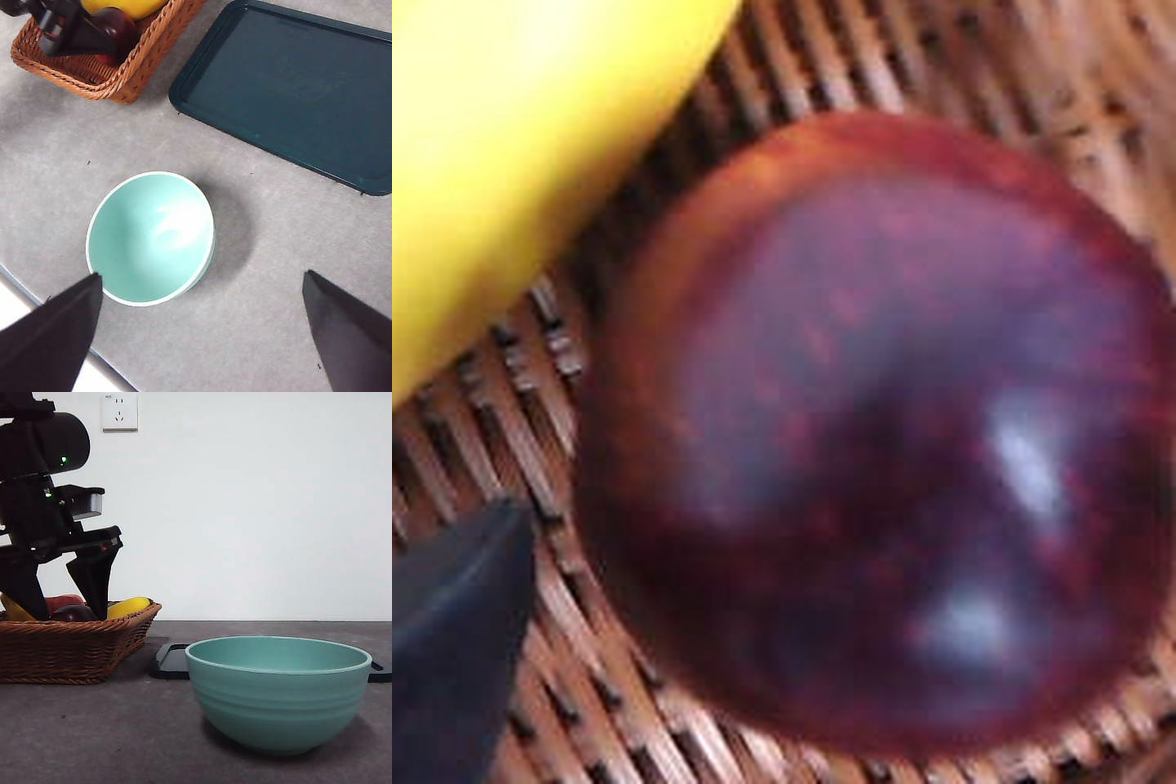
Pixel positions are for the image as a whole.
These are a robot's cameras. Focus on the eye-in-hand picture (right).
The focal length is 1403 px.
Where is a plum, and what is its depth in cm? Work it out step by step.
Location: (886, 426)
Endpoints: (870, 758), (885, 116)
Size in pixels = √((885 - 870)² + (758 - 116)²) = 642 px
True size ≈ 5.7 cm
Distance from the camera = focal length · true size / size in pixels = 1403 · 5.7 / 642 = 12.5 cm
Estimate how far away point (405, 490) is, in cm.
16.7
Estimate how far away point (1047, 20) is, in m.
0.176
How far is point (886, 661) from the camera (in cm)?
11.3
